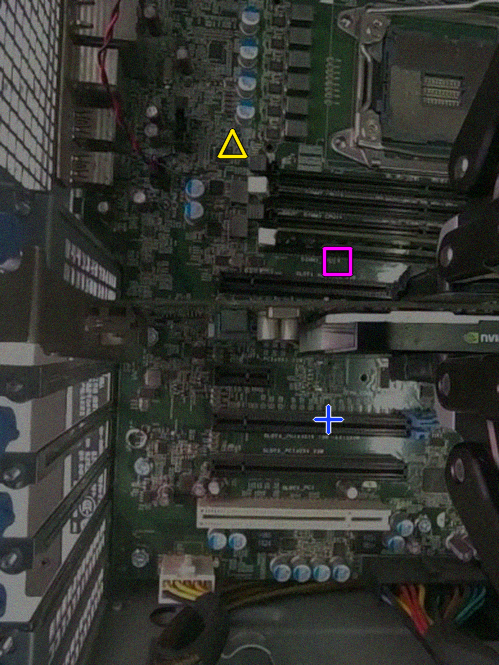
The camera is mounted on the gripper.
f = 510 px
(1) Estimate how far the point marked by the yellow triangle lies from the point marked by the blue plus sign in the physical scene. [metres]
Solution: 0.133 m
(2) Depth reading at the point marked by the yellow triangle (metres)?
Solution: 0.231 m
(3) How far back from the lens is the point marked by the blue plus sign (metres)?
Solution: 0.232 m
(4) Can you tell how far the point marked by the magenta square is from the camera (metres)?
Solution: 0.234 m
